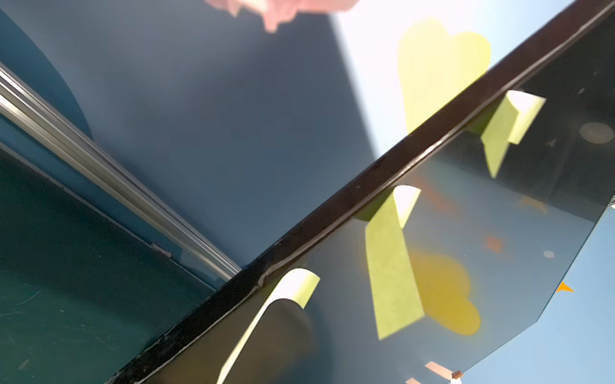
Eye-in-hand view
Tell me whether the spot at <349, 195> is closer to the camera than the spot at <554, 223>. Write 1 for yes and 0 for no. 1
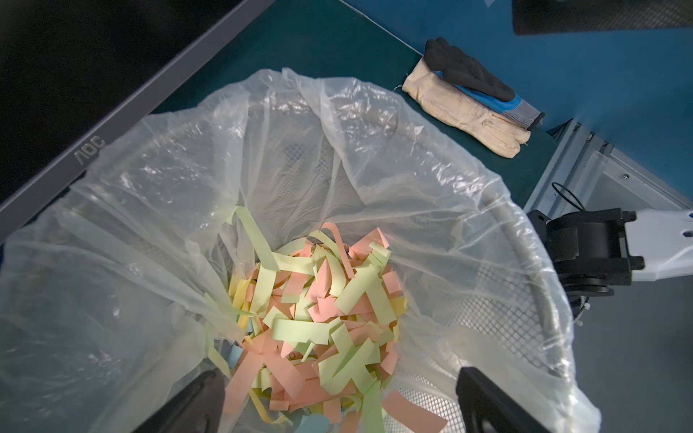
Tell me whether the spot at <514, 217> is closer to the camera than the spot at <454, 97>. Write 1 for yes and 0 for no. 1
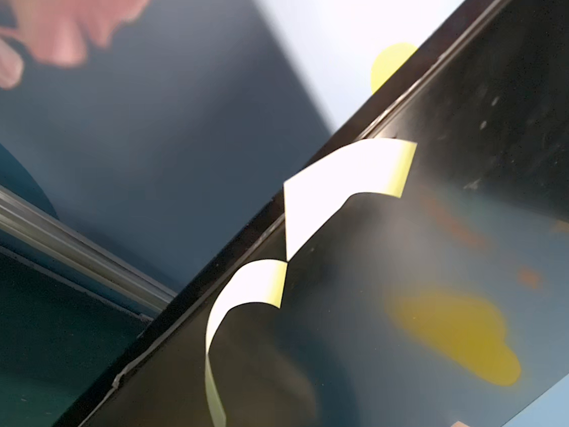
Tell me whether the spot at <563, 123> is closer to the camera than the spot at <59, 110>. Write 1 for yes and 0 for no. 1
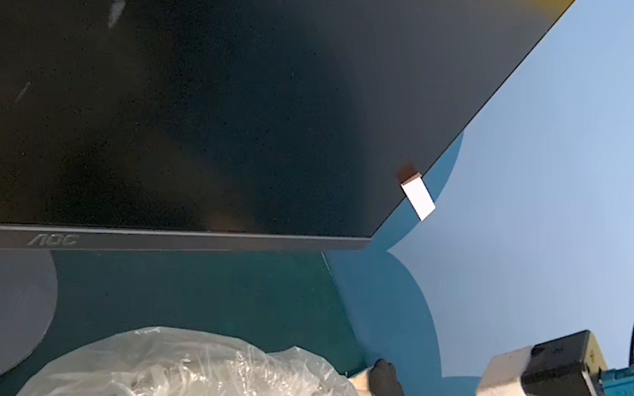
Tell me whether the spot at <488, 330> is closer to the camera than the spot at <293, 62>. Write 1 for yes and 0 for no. 0
